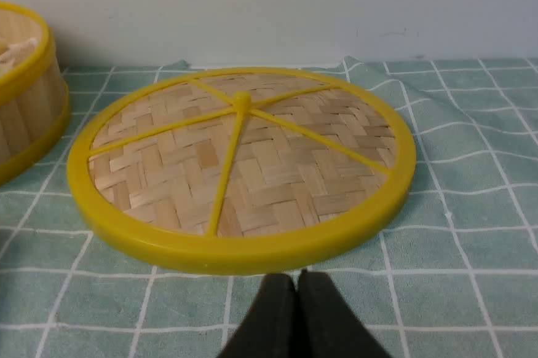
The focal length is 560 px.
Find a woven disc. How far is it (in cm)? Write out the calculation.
Position in the image: (232, 158)
Edge pixels: (69, 176), (413, 166)
Size in the image = √((413 − 69)² + (176 − 166)²) = 344 px
Physical size ≈ 24.5 cm
Distance from the camera = focal length × physical size ÷ size in the image = 560 × 24.5 ÷ 344 = 39.9 cm
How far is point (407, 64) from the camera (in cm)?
57.6
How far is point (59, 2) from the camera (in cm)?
54.8
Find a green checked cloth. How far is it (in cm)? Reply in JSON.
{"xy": [500, 287], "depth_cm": 32.5}
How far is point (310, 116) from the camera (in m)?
0.431
